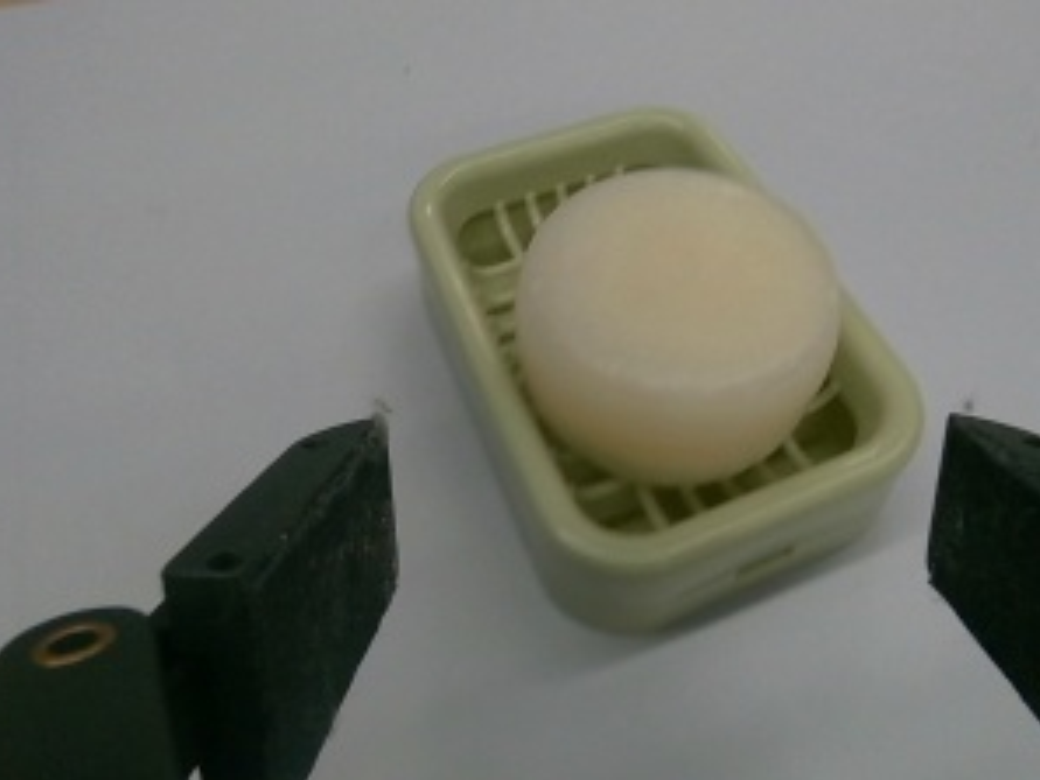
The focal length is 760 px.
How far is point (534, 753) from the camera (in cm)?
15.3
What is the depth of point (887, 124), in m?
0.250
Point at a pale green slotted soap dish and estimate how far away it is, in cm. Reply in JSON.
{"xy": [684, 564], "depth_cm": 14.4}
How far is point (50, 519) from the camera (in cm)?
17.8
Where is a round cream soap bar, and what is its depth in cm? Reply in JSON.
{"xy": [677, 320], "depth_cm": 14.4}
